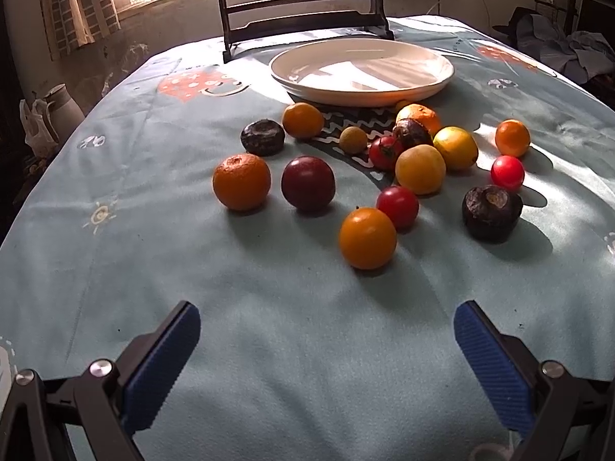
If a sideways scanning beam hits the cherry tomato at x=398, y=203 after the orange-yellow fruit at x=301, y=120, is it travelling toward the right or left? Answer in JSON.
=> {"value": "right"}
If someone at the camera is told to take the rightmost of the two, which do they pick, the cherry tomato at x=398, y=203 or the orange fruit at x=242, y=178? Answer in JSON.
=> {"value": "the cherry tomato"}
